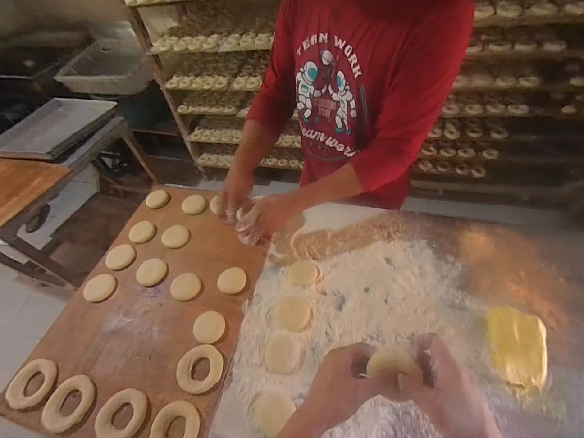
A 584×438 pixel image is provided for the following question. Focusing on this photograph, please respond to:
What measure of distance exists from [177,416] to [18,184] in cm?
128.2

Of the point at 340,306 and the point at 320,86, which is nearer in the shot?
the point at 340,306

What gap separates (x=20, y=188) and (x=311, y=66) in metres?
1.34

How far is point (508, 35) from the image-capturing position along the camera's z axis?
109.3 cm

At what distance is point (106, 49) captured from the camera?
186.3 cm

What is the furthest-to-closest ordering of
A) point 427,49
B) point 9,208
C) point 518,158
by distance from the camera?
point 518,158 > point 9,208 > point 427,49

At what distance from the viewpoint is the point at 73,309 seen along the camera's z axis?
63.1 cm

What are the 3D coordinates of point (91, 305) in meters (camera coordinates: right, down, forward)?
(-0.468, 0.203, 0.639)

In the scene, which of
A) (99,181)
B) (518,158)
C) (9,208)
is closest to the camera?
(9,208)

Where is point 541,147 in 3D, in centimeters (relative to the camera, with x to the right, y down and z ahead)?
(144.7, -41.7, 158.7)

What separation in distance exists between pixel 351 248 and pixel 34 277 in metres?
2.11

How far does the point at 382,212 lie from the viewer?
73.0 cm

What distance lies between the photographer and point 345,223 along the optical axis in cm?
72.0

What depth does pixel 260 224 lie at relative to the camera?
604 millimetres

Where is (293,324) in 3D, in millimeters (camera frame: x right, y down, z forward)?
(3, 217, 561)

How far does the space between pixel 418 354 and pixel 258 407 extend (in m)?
0.30

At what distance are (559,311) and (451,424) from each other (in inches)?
16.63

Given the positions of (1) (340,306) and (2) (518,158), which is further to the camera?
(2) (518,158)

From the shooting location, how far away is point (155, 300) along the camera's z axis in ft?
2.04

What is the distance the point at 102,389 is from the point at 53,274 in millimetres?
1750

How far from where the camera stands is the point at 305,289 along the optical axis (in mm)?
609

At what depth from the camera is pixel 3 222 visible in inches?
46.20
